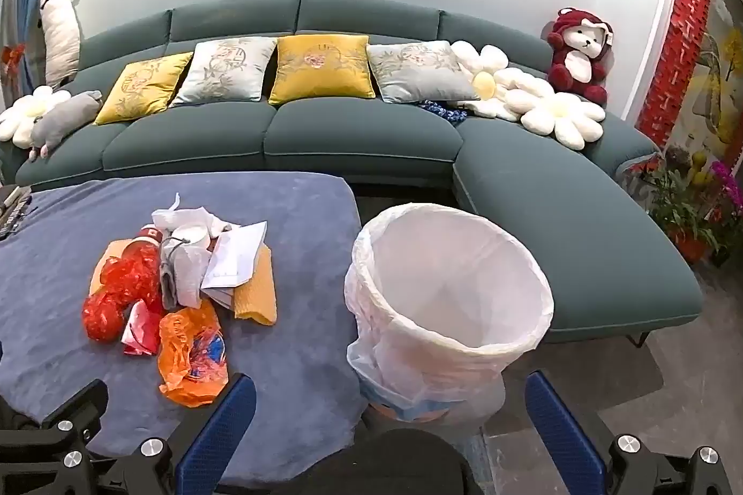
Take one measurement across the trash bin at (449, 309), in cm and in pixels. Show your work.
Physical size: about 21.6 cm
Opposite edges: (351, 312), (545, 332)
Size in pixels = sqrt((545 - 351)^2 + (332 - 312)^2) = 195 px
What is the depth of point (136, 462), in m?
0.057
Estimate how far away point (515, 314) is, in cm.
44.0
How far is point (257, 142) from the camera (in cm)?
99.6
